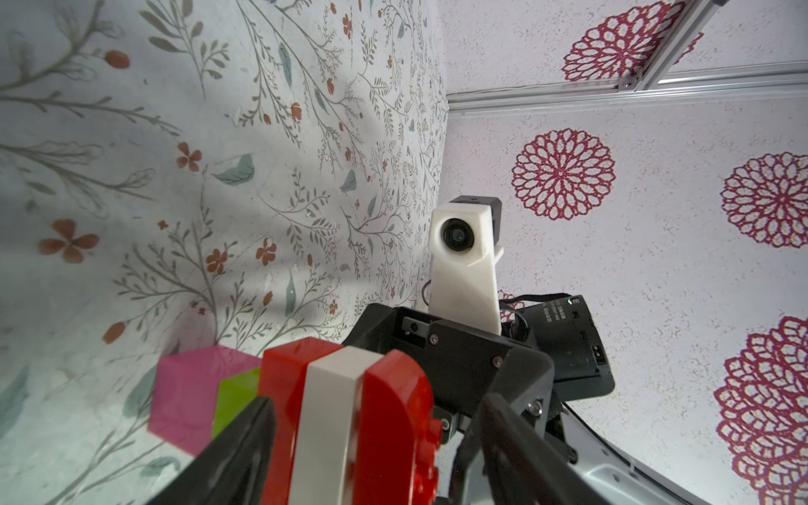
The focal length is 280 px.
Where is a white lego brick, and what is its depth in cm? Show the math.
Location: (332, 390)
Edge pixels: (299, 421), (357, 433)
Span in the image = √((357 - 299)² + (433 - 421)²) = 59 px
Real span ≈ 2.0 cm
Distance from the camera = focal length · real span / span in the image = 280 · 2.0 / 59 = 9.5 cm
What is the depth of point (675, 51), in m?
0.51
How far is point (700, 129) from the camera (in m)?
0.58
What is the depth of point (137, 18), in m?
0.11
